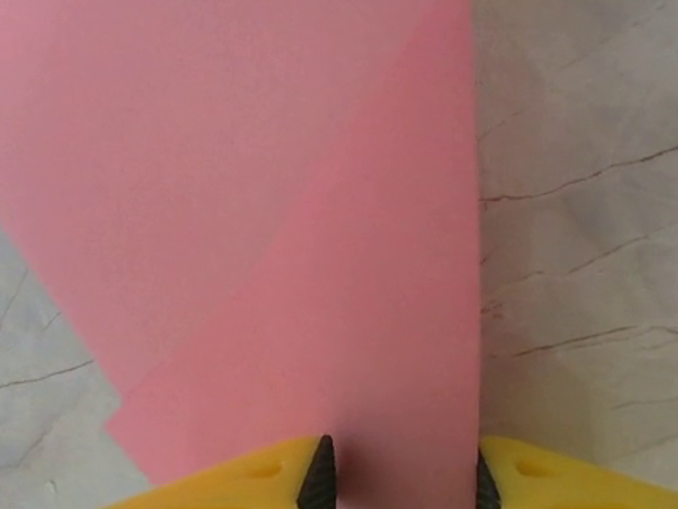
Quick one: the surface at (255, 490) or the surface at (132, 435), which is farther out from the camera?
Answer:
surface at (132, 435)
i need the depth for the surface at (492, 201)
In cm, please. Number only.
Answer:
9.2
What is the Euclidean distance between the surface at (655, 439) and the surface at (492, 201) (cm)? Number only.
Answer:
4.2
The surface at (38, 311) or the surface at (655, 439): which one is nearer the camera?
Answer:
surface at (655, 439)
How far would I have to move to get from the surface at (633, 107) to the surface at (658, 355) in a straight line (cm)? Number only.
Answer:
3.6
